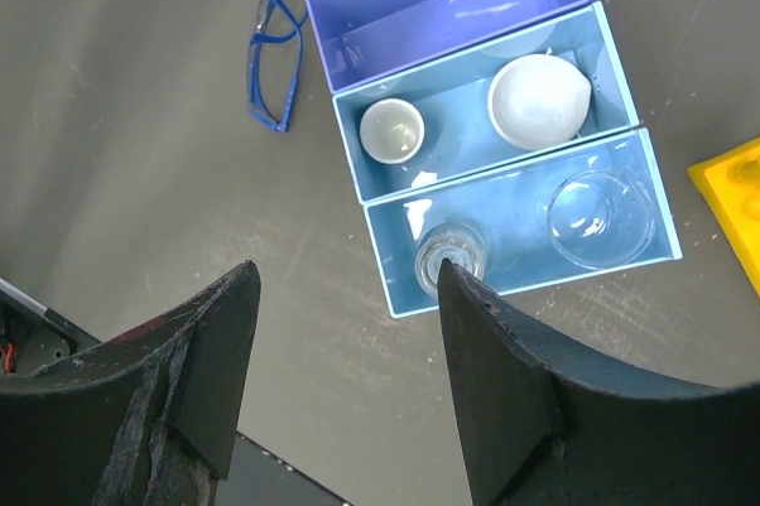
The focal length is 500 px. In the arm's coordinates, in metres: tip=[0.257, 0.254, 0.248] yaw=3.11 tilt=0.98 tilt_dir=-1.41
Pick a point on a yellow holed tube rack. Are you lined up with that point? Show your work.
Yellow holed tube rack: pixel (730, 181)
Spot straight below the gripper: (417, 261)
Gap right in the image ≈ 0.190 m
Gap up in the image ≈ 0.052 m
Image right, in the arm's axes = (cos(yaw), sin(yaw)) = (cos(3.11), sin(3.11)) = (-1.000, 0.032)
Image up, in the arm's axes = (-sin(yaw), cos(yaw)) = (-0.032, -1.000)
Move = gap right × image right + gap up × image up = 0.190 × (-1.000, 0.032) + 0.052 × (-0.032, -1.000) = (-0.192, -0.046) m
Goal = tip + move = (0.257, 0.254) + (-0.192, -0.046) = (0.065, 0.208) m
Length of the move = √((-0.192)² + (-0.046)²) = 0.197 m
Lined up (within 0.02 m)? 0.197 ≥ 0.02, so no
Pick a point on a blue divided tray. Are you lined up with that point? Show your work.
Blue divided tray: pixel (446, 88)
Spot straight below the gripper: (417, 261)
Gap right in the image ≈ 0.011 m
Gap up in the image ≈ 0.125 m
Image right, in the arm's axes = (cos(yaw), sin(yaw)) = (cos(3.11), sin(3.11)) = (-1.000, 0.032)
Image up, in the arm's axes = (-sin(yaw), cos(yaw)) = (-0.032, -1.000)
Move = gap right × image right + gap up × image up = 0.011 × (-1.000, 0.032) + 0.125 × (-0.032, -1.000) = (-0.015, -0.125) m
Goal = tip + move = (0.257, 0.254) + (-0.015, -0.125) = (0.242, 0.129) m
Length of the move = √((-0.015)² + (-0.125)²) = 0.126 m
Lined up (within 0.02 m)? 0.126 ≥ 0.02, so no
